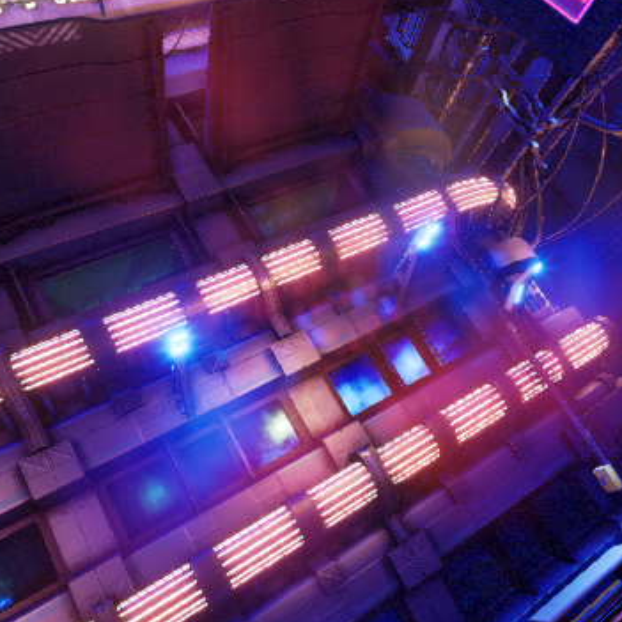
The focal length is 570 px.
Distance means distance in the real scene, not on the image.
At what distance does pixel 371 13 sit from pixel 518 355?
8355 millimetres

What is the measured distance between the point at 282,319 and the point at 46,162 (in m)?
5.56

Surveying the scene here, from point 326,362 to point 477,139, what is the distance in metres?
12.7

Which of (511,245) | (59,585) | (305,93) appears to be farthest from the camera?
(511,245)

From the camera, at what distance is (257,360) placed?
472 inches

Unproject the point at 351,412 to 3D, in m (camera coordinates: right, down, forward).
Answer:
(0.95, 2.26, 12.63)

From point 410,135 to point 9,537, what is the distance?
13.4 metres

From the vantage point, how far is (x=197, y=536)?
10342mm

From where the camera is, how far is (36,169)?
450 inches

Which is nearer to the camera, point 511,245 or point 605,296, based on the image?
point 511,245

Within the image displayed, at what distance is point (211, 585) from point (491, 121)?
57.7 ft

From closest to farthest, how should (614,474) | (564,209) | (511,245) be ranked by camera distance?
(614,474)
(511,245)
(564,209)

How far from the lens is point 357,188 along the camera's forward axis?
15121 mm

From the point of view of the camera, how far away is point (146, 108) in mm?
11540

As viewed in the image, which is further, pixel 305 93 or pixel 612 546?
pixel 305 93

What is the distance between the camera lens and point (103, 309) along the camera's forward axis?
11841mm

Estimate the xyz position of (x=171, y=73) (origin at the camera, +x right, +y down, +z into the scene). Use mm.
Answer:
(-3554, -6108, 14868)

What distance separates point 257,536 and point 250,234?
6961 millimetres

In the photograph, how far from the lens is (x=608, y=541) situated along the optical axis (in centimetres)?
1169

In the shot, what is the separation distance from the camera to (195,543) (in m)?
10.3

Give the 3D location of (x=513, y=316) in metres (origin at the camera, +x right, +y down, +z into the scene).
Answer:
(4.88, 0.13, 13.36)

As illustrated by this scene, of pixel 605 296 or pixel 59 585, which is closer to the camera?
pixel 59 585

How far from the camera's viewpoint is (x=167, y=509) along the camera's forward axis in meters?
11.1
